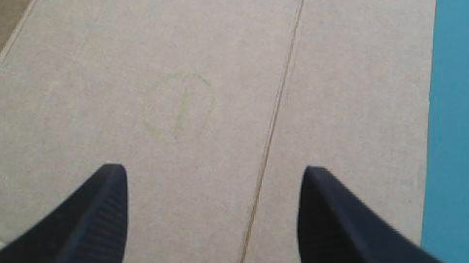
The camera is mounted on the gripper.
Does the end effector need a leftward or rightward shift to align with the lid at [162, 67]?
Left, that's it.

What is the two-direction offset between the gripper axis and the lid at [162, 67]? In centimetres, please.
It's 3.6 cm left and 4.6 cm down.

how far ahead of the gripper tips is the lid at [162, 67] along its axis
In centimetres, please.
Around 22.5 cm forward.

